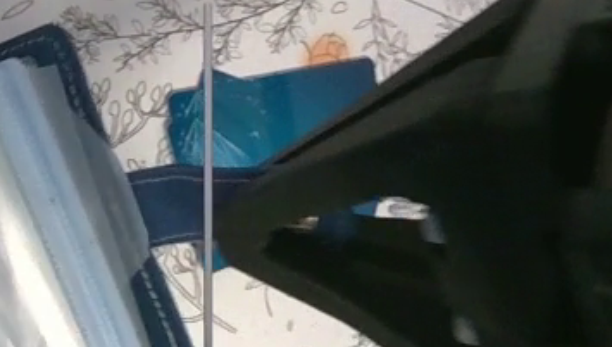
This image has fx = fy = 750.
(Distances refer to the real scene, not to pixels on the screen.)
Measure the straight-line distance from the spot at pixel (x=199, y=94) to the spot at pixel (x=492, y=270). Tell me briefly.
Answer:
About 15.0cm.
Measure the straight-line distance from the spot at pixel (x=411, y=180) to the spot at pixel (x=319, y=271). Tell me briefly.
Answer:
About 4.7cm.
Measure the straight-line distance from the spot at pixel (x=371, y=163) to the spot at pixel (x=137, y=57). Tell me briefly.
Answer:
About 13.3cm.
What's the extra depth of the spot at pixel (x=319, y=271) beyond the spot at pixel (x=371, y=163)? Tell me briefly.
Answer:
Looks like 3.6cm.
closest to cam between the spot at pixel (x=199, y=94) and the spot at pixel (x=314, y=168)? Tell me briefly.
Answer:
The spot at pixel (x=314, y=168).
